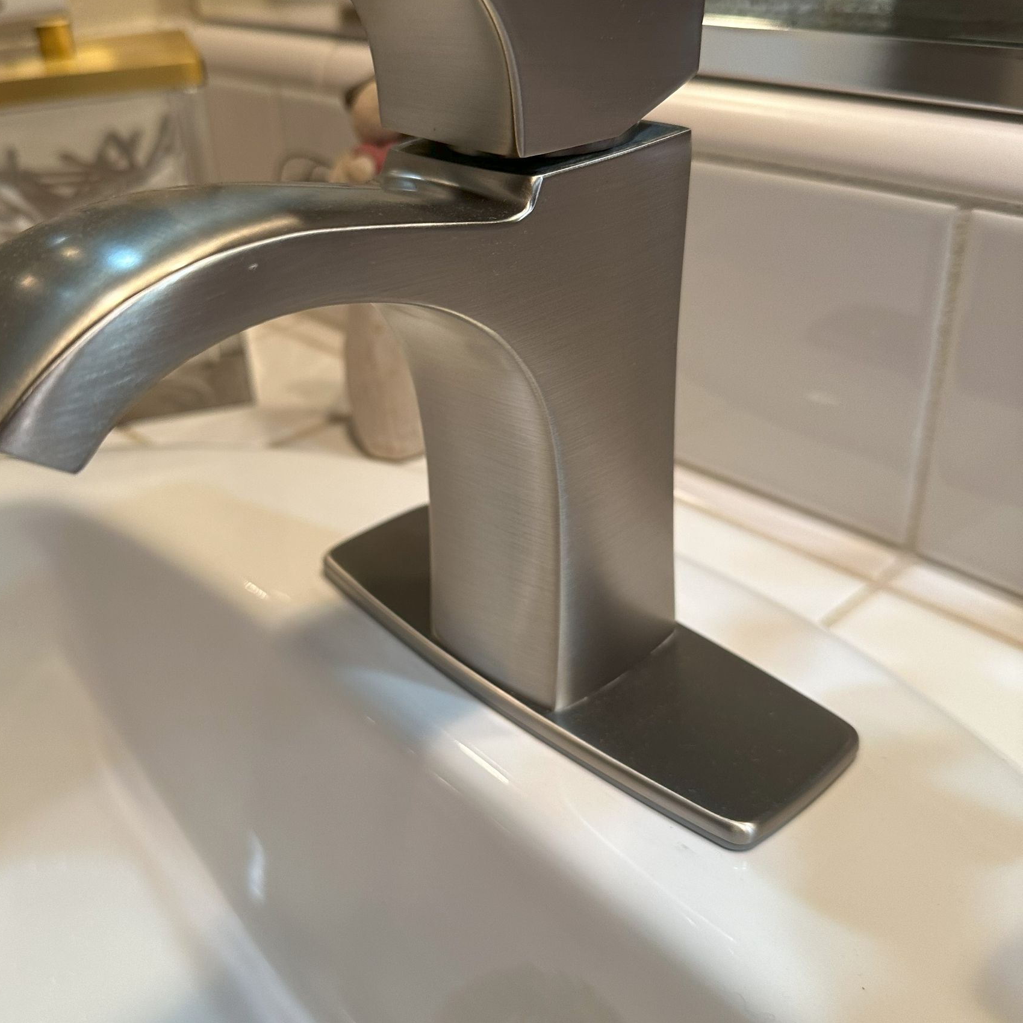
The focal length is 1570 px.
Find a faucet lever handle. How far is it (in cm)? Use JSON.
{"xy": [467, 12], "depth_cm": 32.6}
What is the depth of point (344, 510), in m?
0.507
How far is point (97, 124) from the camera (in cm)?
59.9
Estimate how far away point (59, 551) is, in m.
0.521
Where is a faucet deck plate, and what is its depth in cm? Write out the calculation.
Position in the image: (644, 714)
Edges: (325, 562), (820, 793)
Apparent size = √((820 − 325)² + (793 − 562)²) = 546 px
True size ≈ 13.8 cm
Distance = focal length × true size / apparent size = 1570 × 13.8 / 546 = 39.7 cm
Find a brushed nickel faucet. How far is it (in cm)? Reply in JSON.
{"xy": [473, 323], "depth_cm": 34.6}
